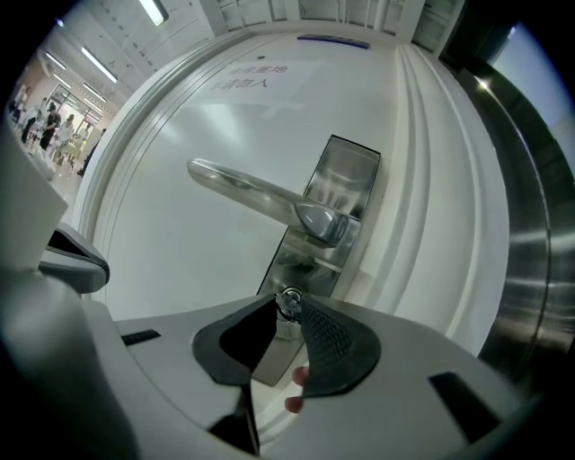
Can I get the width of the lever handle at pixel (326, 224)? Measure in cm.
1.9 cm.
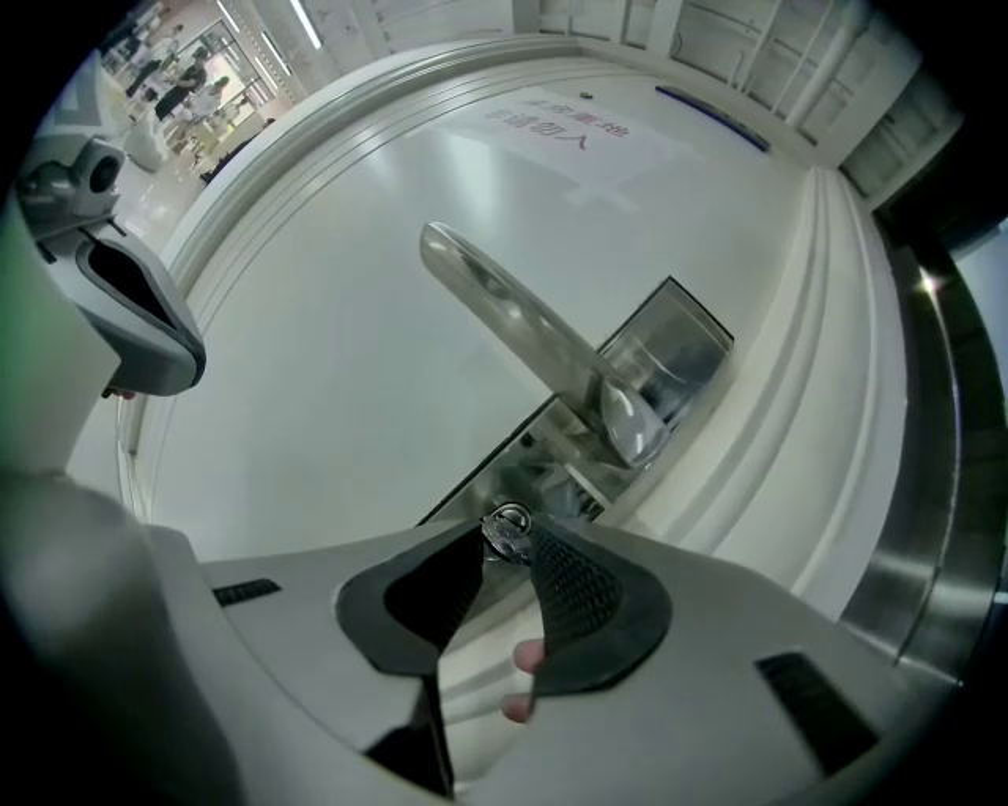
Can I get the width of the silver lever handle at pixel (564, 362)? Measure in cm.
2.0 cm.
